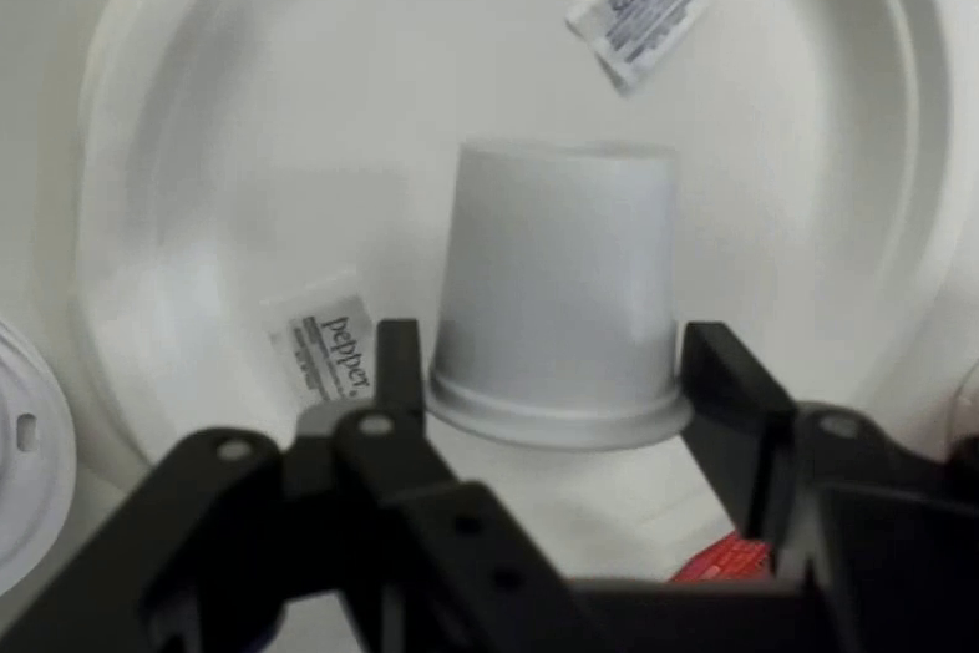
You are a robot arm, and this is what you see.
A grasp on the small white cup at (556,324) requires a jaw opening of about 0.041 m.
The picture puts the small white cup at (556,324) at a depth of 0.158 m.
